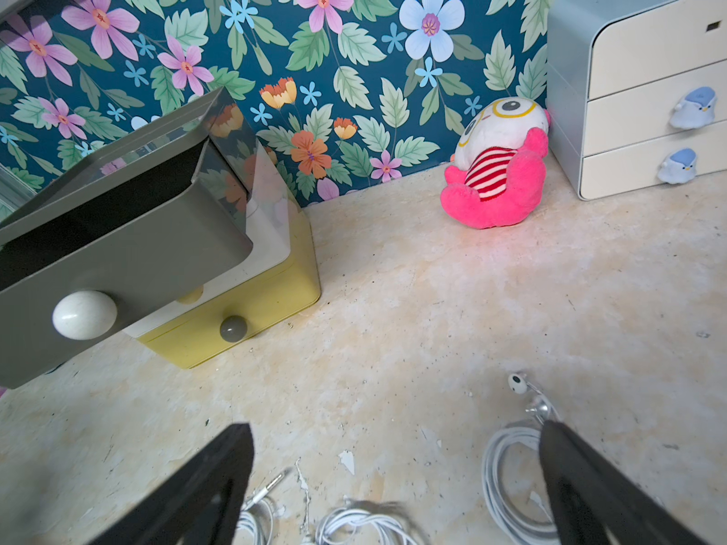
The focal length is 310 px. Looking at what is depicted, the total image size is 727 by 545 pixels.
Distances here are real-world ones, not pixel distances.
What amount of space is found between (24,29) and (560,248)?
767 millimetres

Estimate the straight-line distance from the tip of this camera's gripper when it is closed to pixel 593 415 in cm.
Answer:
19.6

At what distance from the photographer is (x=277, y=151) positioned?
556mm

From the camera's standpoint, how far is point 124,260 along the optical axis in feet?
0.689

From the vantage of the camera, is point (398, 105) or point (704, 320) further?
point (398, 105)

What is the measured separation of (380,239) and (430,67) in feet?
0.827

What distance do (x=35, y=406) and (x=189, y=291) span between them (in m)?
0.479

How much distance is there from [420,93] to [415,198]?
0.506 ft

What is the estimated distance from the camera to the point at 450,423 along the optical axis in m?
0.243

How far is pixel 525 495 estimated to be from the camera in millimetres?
196

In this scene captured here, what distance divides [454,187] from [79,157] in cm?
69.7

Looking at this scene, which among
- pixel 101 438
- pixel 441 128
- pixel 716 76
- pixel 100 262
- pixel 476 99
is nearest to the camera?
pixel 100 262

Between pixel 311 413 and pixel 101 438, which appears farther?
pixel 101 438

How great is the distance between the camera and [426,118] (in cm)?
48.8

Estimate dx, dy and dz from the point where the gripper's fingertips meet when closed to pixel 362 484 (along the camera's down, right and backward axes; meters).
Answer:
(0.106, -0.008, -0.146)

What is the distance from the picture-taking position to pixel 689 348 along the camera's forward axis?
0.206 meters

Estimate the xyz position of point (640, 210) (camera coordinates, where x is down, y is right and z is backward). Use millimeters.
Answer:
(-60, 290, -295)

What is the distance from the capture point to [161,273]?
0.221m

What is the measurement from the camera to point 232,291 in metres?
0.353

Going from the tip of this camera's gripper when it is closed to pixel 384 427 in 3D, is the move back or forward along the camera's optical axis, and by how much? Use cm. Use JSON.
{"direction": "forward", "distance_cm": 16.7}

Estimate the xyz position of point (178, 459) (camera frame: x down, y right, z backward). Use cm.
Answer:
(17.6, -18.5, -32.9)

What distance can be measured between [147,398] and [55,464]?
11.6 centimetres

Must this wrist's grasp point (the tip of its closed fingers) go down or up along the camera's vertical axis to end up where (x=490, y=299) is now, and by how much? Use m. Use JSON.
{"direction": "up", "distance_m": 0.023}

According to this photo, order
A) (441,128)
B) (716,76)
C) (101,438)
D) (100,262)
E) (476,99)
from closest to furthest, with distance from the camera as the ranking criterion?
(100,262) < (716,76) < (101,438) < (476,99) < (441,128)

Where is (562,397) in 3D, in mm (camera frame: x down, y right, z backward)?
(88, 151, -222)

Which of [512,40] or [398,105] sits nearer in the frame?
[512,40]

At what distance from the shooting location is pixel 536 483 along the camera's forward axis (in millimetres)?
198
